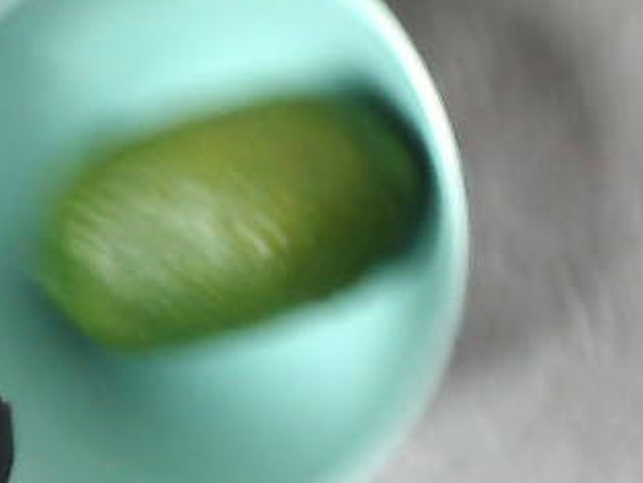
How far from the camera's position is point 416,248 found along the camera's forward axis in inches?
7.43

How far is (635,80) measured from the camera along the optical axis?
19.7 centimetres

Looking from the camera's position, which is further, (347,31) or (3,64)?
(3,64)

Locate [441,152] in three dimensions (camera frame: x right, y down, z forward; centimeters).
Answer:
(2.2, -1.6, 16.5)

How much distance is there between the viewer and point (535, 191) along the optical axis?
203 millimetres

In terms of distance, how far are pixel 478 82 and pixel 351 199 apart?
0.06m

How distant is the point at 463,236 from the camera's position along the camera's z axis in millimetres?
173

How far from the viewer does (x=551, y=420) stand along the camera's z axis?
201 millimetres

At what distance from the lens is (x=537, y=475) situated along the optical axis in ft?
0.66

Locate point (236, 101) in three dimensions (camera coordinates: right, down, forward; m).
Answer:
(-0.016, -0.027, 0.177)

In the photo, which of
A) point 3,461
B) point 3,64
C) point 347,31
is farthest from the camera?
point 3,64

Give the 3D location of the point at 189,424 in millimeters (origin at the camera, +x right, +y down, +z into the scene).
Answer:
(-28, 39, 201)

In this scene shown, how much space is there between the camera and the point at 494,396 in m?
0.20

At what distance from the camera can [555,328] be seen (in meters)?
0.20

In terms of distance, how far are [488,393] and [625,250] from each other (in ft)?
0.14

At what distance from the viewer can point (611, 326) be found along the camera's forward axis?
7.80 inches

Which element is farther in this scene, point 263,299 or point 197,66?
point 197,66

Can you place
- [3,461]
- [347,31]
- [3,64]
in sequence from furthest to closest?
[3,64], [347,31], [3,461]

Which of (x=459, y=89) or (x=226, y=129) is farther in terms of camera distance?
(x=459, y=89)

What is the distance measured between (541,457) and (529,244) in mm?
46

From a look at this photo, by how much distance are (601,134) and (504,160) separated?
0.02 metres
